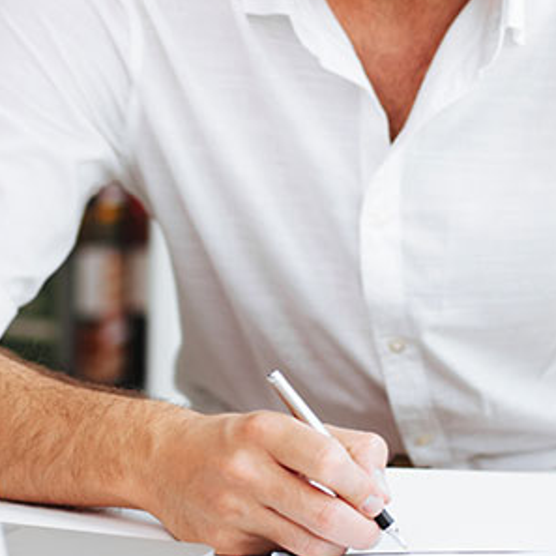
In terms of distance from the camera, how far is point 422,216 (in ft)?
4.94

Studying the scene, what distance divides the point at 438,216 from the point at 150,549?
22.9 inches

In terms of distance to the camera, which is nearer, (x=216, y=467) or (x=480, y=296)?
(x=216, y=467)

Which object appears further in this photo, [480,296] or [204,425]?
[480,296]

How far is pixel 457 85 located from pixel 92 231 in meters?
1.96

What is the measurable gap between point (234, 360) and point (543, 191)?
35 centimetres

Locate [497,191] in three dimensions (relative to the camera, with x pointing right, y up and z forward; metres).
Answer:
(0.20, 0.08, 1.50)

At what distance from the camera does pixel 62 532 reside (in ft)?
3.49

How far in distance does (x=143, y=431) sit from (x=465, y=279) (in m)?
0.49

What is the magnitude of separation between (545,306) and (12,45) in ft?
1.80

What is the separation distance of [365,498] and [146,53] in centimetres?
67

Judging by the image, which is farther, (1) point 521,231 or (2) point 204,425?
(1) point 521,231

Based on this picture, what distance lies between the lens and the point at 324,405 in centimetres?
161

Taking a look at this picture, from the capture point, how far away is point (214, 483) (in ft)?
3.40

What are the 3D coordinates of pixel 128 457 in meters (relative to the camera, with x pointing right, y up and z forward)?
(-0.10, -0.12, 1.12)

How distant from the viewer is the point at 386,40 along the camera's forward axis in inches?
59.7

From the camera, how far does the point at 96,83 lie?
1.53 metres

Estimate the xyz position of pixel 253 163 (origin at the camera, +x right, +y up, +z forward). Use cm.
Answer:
(-2, 11, 154)

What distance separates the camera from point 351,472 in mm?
986

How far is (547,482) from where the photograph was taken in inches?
48.4

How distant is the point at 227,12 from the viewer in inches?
60.1
